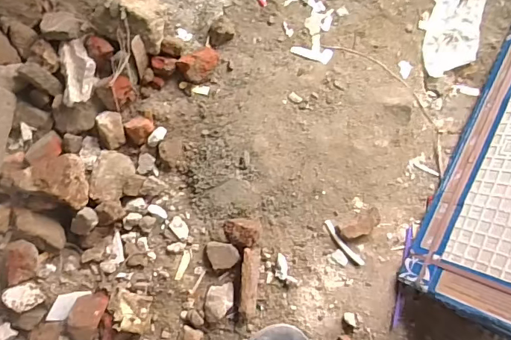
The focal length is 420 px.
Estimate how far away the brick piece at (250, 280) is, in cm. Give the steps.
Edge pixels: (252, 248), (245, 323)
Real size ≈ 14.2 cm
Size in the image = √((252 − 245)² + (323 − 248)²) = 75 px
Distance = focal length × real size ÷ size in the image = 420 × 14.2 ÷ 75 = 79.5 cm
